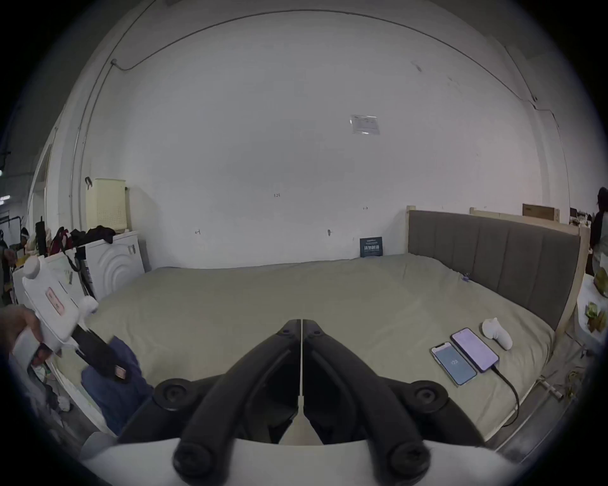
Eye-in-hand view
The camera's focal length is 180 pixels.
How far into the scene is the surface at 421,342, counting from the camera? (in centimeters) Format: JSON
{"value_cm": 36.9}
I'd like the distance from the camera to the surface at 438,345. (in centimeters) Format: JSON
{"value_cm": 33.8}
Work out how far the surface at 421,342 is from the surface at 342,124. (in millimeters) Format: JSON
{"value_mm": 1328}
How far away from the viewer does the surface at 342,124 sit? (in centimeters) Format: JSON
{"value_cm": 108.9}
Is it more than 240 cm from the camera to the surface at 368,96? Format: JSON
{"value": false}
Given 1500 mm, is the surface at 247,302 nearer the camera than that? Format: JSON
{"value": true}
